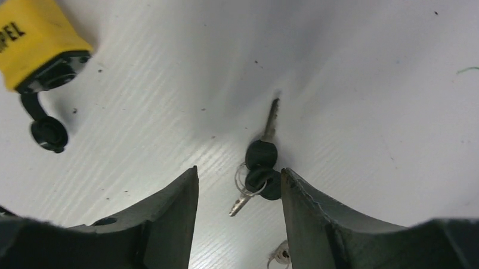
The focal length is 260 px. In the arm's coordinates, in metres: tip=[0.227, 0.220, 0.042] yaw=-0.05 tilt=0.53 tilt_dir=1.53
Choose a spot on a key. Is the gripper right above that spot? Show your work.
Key: pixel (261, 155)
Going straight down, the gripper lands at: (240, 149)
Error right in the image ≈ 0.015 m
Error up in the image ≈ -0.002 m
Image right, in the arm's axes = (cos(yaw), sin(yaw)) = (cos(-0.05), sin(-0.05)) = (0.999, -0.050)
Image up, in the arm's axes = (-sin(yaw), cos(yaw)) = (0.050, 0.999)
Move = error right * image right + error up * image up = 0.015 * (0.999, -0.050) + (-0.002) * (0.050, 0.999) = (0.015, -0.003) m
Target = tip + move = (0.227, 0.220) + (0.015, -0.003) = (0.242, 0.217) m
Distance to move = sqrt(0.015^2 + (-0.003)^2) = 0.015 m
Lined up (within 0.02 m)? 0.015 < 0.02, so yes
